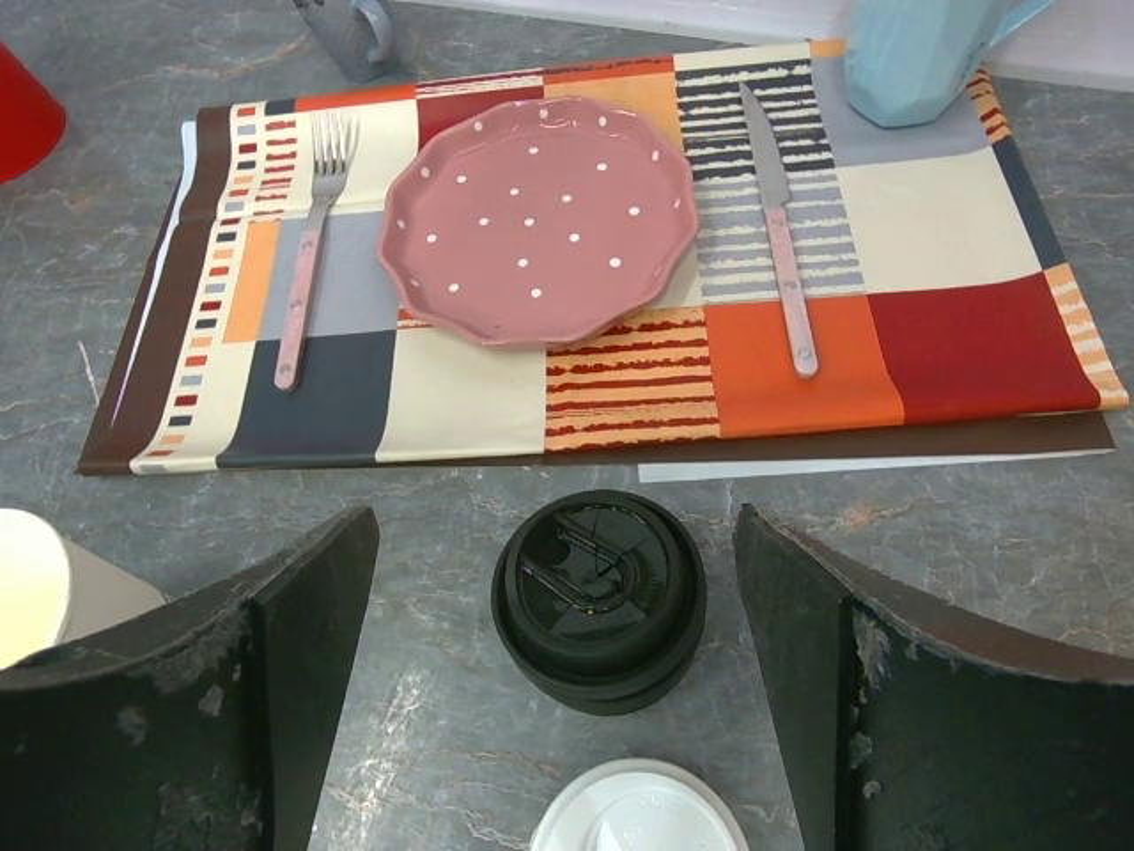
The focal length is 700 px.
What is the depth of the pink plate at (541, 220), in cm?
43.2
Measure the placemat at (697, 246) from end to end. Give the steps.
Actual size ≈ 56.7 cm
Endpoints: (141, 291), (1045, 219)
Size in pixels = √((1045 − 141)² + (291 − 219)²) = 907 px
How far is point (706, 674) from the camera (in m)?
0.316
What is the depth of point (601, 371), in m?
0.390
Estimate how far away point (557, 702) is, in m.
0.319
